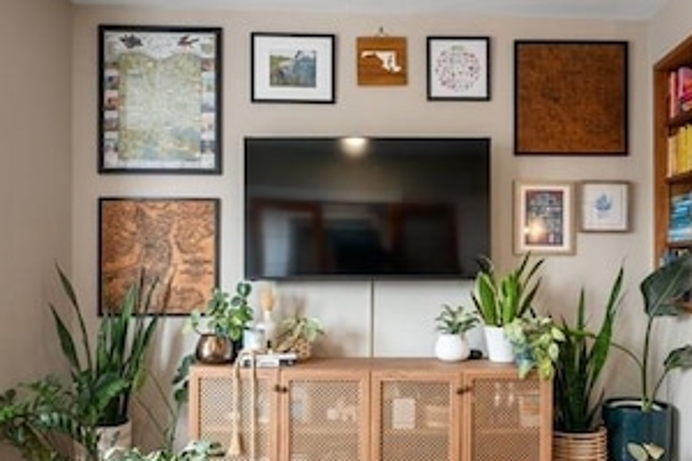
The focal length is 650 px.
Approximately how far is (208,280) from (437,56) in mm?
1603

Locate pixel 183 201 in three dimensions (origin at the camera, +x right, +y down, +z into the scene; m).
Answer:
(-0.80, -0.13, 3.34)

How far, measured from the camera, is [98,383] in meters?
2.87

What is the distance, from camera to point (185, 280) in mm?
3314

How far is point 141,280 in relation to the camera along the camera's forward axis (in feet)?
10.9

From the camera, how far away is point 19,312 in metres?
2.85

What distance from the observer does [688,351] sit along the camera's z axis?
109 inches

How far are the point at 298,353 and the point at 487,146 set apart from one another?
1344mm

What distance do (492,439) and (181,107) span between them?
2.19m

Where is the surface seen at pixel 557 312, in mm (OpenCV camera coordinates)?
(1077, 421, 3240)

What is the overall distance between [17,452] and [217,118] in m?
1.75

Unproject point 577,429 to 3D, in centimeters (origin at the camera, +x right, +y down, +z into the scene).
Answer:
(107, 92, 289)

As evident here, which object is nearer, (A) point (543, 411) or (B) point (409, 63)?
(A) point (543, 411)

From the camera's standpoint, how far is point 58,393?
271 centimetres

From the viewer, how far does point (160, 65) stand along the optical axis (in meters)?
3.37

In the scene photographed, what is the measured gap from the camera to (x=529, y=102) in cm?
331

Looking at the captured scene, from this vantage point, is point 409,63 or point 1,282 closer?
point 1,282

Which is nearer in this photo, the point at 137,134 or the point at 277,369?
the point at 277,369

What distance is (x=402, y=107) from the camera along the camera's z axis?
3.33 meters

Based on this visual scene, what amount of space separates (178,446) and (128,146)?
4.98ft

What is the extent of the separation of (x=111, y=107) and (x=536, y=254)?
2.25 metres
